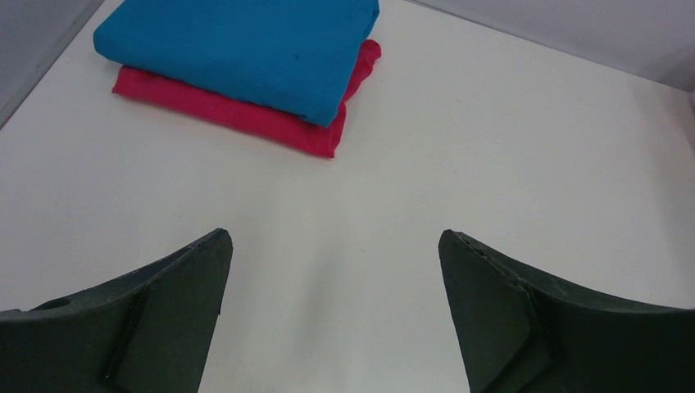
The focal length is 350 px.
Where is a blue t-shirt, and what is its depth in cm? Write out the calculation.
Location: (261, 51)
Opposite edges: (119, 63), (354, 63)
Apparent size = 354 − 119 = 235 px
Physical size ≈ 22.5 cm
Depth = focal length × physical size / apparent size = 350 × 22.5 / 235 = 33.5 cm
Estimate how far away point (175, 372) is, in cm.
9.7
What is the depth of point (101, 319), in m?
0.067
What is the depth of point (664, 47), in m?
0.567
